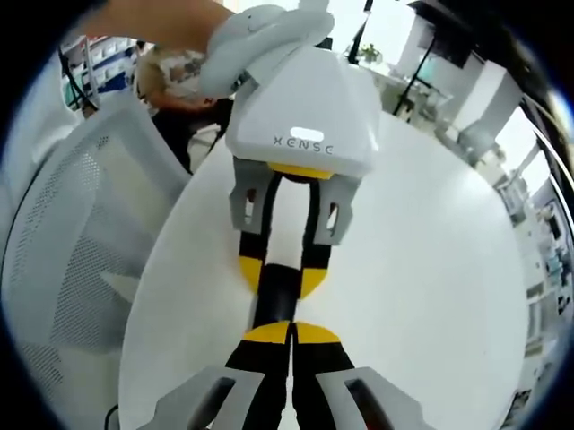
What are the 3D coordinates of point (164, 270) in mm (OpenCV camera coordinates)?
(-138, 46, 174)

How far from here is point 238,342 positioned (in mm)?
156

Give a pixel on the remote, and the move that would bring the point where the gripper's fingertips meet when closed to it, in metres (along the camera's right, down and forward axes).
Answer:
(275,300), offset (-0.024, 0.010, 0.038)

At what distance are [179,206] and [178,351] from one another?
173mm

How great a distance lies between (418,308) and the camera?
0.194m

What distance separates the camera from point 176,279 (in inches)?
6.79

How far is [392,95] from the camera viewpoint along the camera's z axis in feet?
4.436

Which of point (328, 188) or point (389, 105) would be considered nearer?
point (328, 188)

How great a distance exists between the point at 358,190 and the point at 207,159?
235 millimetres

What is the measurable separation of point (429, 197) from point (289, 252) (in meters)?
0.309

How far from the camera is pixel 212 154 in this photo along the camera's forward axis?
0.866ft

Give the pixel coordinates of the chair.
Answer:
[72,233]

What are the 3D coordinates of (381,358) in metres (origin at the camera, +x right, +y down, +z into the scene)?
(0.105, 0.148, 0.161)

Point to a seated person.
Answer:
(179, 72)

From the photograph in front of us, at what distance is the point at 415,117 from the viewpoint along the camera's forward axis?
1.416 meters

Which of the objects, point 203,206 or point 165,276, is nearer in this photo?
point 165,276

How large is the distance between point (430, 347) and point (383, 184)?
0.269m

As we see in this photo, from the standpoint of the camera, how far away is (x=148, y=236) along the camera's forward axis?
254 mm

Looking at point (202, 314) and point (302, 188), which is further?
point (302, 188)

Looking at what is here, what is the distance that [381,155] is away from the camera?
0.331 meters
